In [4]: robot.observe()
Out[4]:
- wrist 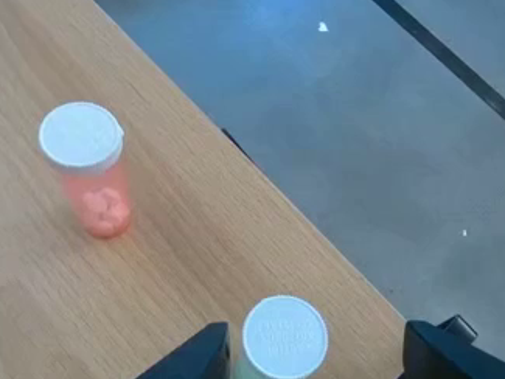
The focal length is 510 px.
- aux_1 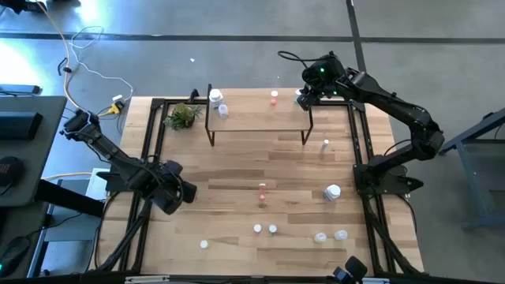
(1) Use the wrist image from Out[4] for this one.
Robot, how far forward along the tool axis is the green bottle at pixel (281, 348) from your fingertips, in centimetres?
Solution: approximately 4 centimeters
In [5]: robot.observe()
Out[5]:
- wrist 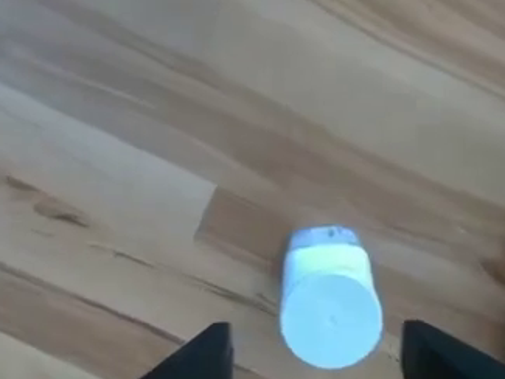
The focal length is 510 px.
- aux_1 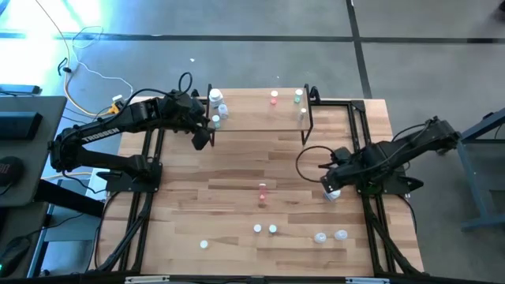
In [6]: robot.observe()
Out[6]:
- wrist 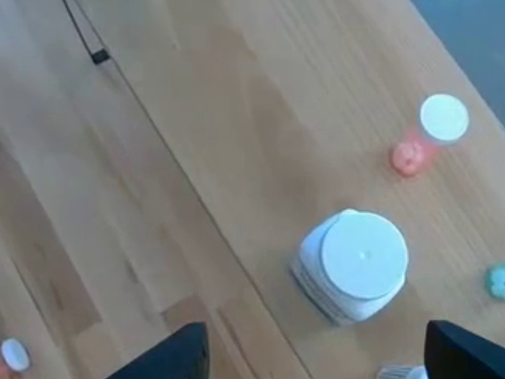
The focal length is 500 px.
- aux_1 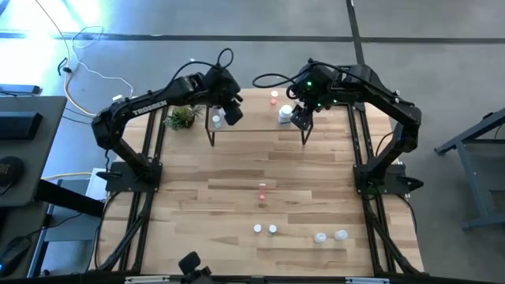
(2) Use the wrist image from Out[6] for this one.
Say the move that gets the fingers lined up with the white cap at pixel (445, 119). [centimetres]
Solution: 8 centimeters to the right, 3 centimeters up
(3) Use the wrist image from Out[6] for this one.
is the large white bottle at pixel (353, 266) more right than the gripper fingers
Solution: yes
